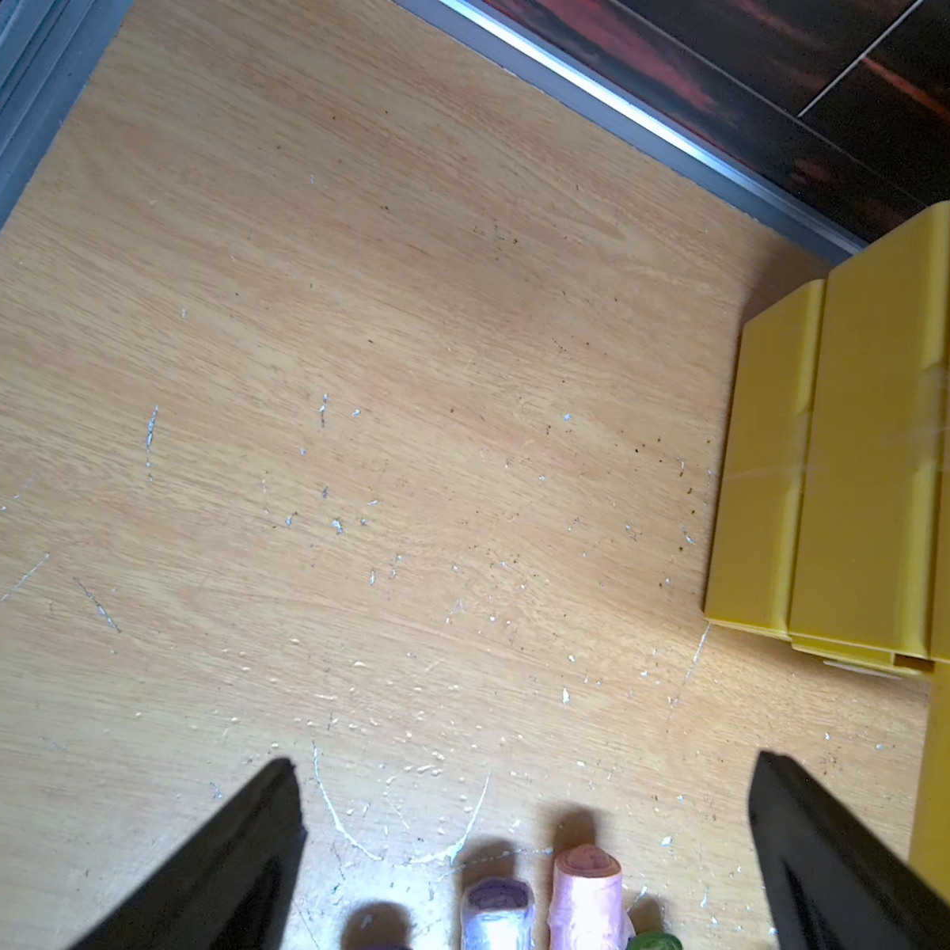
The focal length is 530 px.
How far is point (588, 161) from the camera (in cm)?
37.7
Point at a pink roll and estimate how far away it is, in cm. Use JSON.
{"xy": [587, 918], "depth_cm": 28.1}
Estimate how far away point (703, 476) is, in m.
0.374
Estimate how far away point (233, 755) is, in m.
0.271
